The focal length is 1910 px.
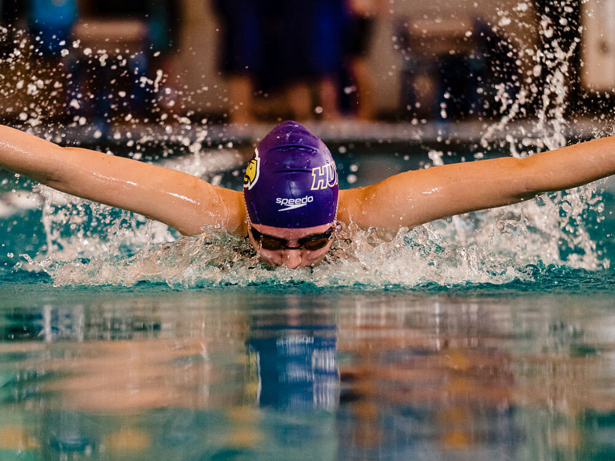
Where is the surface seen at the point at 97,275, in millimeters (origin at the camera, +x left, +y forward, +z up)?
(786, 7128, -167)

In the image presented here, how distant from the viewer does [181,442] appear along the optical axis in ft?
9.66

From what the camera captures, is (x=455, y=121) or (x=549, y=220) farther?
(x=455, y=121)

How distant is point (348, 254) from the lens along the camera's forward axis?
6592 millimetres

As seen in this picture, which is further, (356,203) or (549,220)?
(549,220)

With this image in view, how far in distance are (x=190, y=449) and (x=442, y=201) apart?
3.48m

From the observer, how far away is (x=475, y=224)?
10469mm

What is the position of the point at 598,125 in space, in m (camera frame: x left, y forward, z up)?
(-2.73, 17.94, 0.98)

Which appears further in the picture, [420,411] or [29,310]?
[29,310]

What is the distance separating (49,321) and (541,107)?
15.7 m

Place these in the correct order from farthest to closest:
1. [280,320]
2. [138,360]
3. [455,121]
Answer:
[455,121]
[280,320]
[138,360]

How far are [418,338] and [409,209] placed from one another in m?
1.65

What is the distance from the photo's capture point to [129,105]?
20.5 meters

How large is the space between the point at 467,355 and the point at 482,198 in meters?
1.99

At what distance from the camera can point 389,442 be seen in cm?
295

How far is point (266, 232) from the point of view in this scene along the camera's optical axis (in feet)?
19.8

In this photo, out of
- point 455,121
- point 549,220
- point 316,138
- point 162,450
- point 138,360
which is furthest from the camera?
point 455,121

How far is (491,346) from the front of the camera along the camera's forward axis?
14.6 feet

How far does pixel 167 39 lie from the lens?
20.5 meters

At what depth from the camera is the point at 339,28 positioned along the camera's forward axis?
19262 millimetres

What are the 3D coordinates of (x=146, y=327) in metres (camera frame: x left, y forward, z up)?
(0.43, 5.05, -0.26)

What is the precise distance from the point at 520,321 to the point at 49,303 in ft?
5.34

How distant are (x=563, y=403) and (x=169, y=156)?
14.0m
